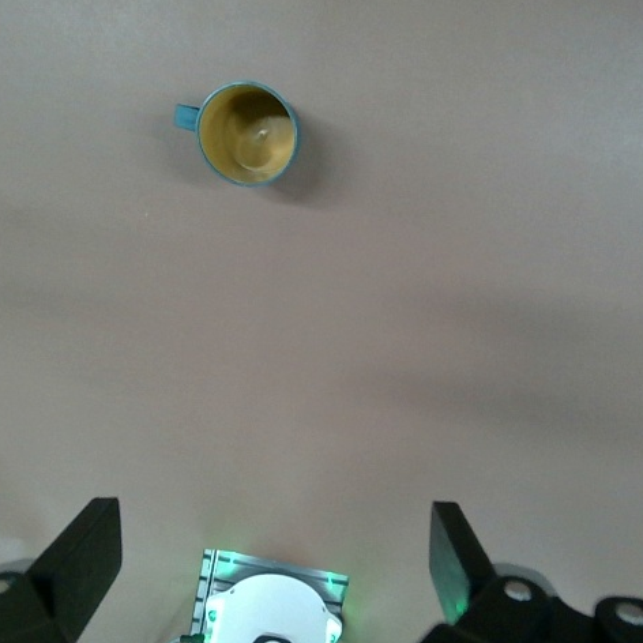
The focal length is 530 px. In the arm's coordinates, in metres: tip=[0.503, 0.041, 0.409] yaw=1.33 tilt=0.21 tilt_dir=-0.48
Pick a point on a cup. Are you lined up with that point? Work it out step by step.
Cup: at (247, 127)
Going straight down, the gripper lands at: (320, 256)
Error right in the picture: about -0.072 m
Error up in the picture: about 0.129 m
Picture right, in the arm's axes = (cos(yaw), sin(yaw)) = (cos(1.33), sin(1.33)) = (0.238, 0.971)
Picture up, in the arm's axes = (-sin(yaw), cos(yaw)) = (-0.971, 0.238)
Move = error right * picture right + error up * picture up = -0.072 * (0.238, 0.971) + 0.129 * (-0.971, 0.238) = (-0.142, -0.039) m
Goal = tip + move = (0.503, 0.041) + (-0.142, -0.039) = (0.361, 0.002) m
Distance to move = sqrt((-0.142)^2 + (-0.039)^2) = 0.147 m
Lined up (within 0.02 m)? 0.147 >= 0.02, so no
